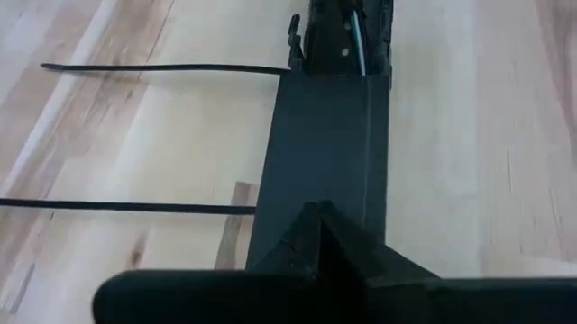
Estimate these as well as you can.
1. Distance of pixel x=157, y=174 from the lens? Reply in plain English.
Pixel x=157, y=174 sits about 16.8 centimeters away.
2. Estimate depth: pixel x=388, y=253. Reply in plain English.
Roughly 6.8 centimeters from the viewpoint.
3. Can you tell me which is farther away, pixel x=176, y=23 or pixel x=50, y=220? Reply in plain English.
That would be pixel x=176, y=23.
